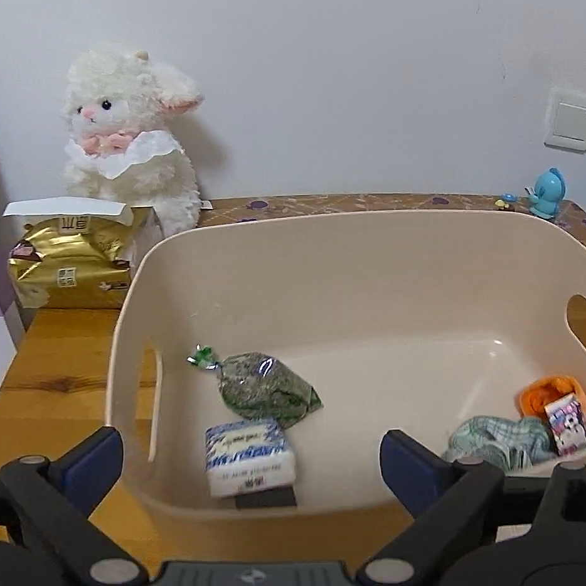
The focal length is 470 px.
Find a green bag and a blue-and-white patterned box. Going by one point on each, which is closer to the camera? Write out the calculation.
Green bag: at (268, 389), depth ≈ 30.3 cm
Blue-and-white patterned box: at (250, 458), depth ≈ 24.0 cm
Compare the depths: 24.0 < 30.3
Closer to the camera: blue-and-white patterned box
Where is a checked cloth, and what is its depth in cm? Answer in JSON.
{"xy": [500, 442], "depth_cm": 25.0}
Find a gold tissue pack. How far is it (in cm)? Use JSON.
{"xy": [71, 265], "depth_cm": 41.7}
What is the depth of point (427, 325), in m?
0.357
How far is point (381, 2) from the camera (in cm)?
45.6
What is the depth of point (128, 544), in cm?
25.3
